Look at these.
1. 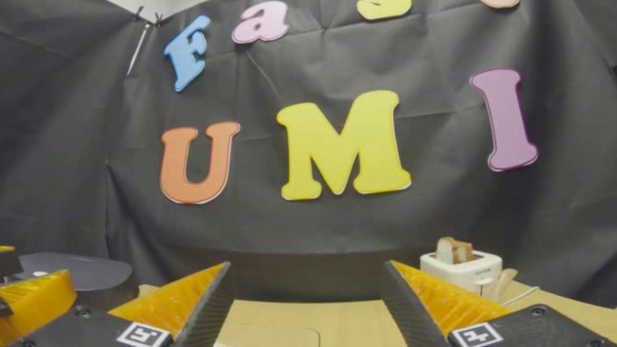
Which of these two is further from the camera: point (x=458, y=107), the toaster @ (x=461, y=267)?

point (x=458, y=107)

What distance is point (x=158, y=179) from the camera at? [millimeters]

993 mm

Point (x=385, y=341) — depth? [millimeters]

503 mm

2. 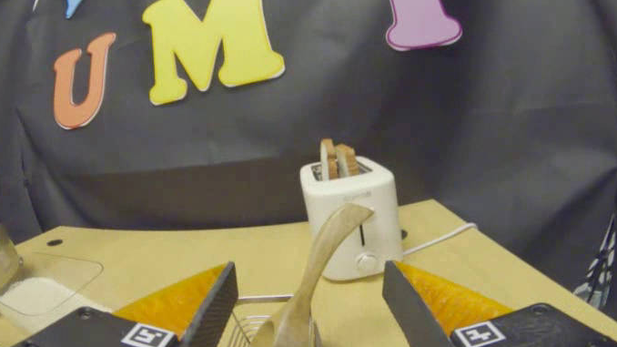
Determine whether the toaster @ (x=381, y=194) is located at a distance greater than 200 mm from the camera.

yes

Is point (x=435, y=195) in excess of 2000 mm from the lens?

no

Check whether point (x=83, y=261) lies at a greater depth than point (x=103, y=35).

no

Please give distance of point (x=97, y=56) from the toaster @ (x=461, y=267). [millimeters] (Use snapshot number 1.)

1575 mm

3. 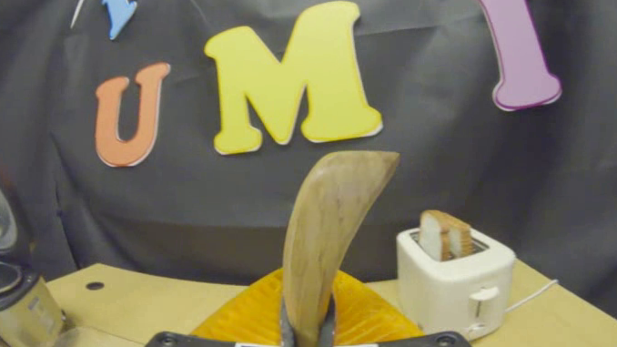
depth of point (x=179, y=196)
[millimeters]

662 mm

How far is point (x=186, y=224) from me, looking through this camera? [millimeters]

661 mm

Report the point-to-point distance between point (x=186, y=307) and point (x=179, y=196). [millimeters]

295 mm

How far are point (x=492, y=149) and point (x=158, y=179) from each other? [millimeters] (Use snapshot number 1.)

1075 mm

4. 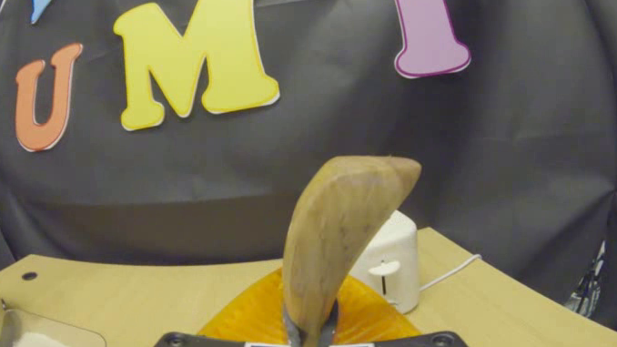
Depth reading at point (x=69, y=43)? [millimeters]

533 mm

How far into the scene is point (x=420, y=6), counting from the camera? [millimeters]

451 mm

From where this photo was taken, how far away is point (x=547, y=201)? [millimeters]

497 mm

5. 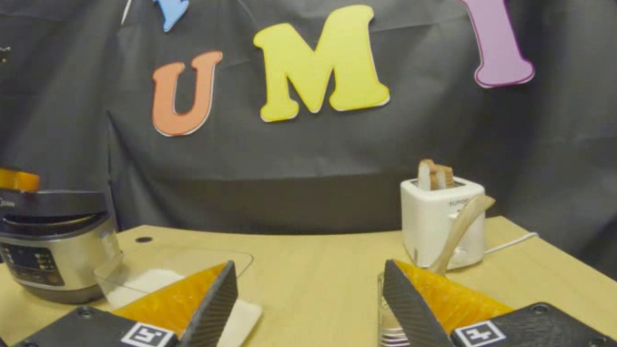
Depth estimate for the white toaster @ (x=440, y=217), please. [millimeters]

458 mm

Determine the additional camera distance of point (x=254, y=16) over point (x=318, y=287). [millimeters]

340 mm

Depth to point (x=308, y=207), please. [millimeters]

793 mm

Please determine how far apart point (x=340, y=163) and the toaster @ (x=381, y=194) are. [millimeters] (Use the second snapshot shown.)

102 mm

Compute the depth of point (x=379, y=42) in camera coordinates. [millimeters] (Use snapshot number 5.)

664 mm

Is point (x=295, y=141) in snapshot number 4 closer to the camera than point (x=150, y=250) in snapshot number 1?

yes

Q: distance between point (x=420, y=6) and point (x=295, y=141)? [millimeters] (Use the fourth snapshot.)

378 mm

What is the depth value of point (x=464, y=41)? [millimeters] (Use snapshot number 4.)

466 mm

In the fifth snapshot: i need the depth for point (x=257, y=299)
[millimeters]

441 mm

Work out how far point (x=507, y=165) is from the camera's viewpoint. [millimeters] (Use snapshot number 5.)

607 mm

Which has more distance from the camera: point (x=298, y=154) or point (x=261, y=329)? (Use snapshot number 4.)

point (x=298, y=154)

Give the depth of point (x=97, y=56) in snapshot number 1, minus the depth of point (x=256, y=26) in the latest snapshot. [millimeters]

193 mm

